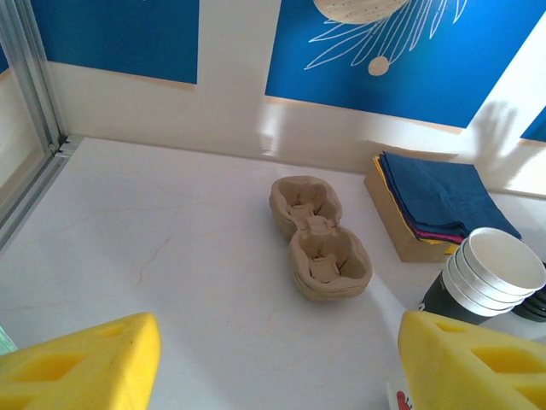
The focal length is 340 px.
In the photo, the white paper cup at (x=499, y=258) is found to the right of the gripper.
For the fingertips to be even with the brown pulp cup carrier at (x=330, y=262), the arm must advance 13.4 inches.
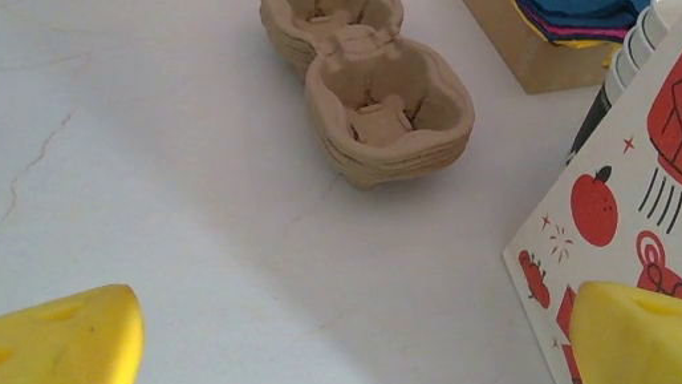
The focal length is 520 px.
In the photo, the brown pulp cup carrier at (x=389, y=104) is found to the right of the gripper.
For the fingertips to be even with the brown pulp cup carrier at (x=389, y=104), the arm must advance 11.5 inches.
